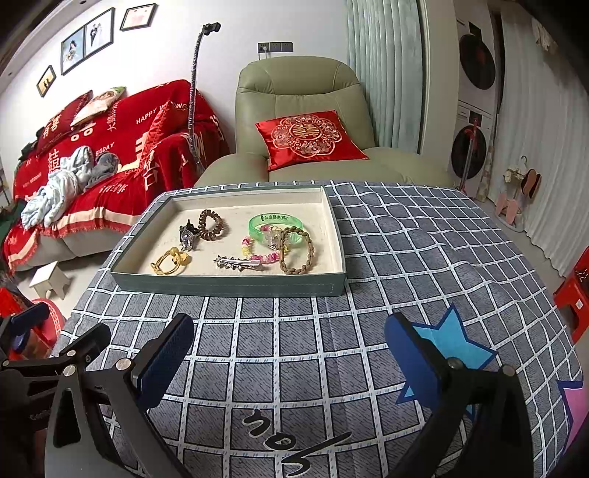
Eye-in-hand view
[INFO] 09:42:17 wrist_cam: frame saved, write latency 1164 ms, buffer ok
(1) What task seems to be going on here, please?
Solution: Two grippers seem to be getting ready to handle or sort the bracelets and other accessories in a shallow tray.
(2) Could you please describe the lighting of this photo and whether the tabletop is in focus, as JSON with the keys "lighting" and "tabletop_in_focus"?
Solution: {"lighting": "bright and even", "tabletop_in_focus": true}
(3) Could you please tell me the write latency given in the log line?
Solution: 1164 ms
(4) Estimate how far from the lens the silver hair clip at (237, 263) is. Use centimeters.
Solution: 26.7 cm
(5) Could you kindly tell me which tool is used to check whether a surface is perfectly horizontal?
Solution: A spirit level
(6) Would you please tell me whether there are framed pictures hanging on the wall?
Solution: Yes, there are.
